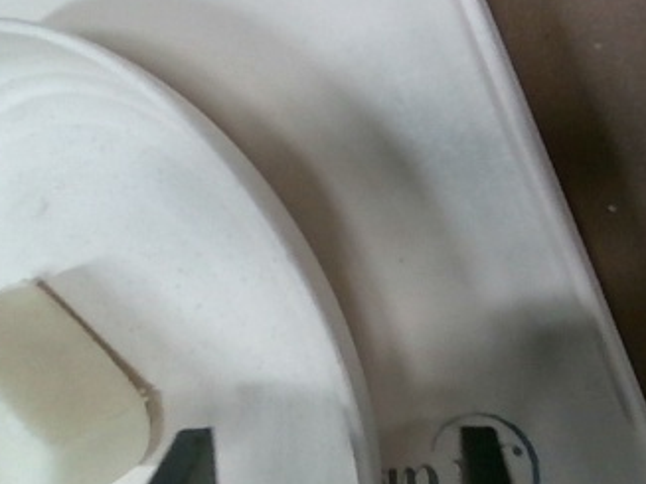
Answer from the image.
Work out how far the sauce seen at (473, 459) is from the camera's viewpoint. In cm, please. Not in frame.
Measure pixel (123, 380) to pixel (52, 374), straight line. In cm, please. 1.9
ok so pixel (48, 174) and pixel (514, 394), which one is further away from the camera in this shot pixel (48, 174)
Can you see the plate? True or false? True.
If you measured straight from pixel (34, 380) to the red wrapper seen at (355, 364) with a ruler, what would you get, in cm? Red wrapper not found.
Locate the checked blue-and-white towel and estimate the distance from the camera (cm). Not in this picture.
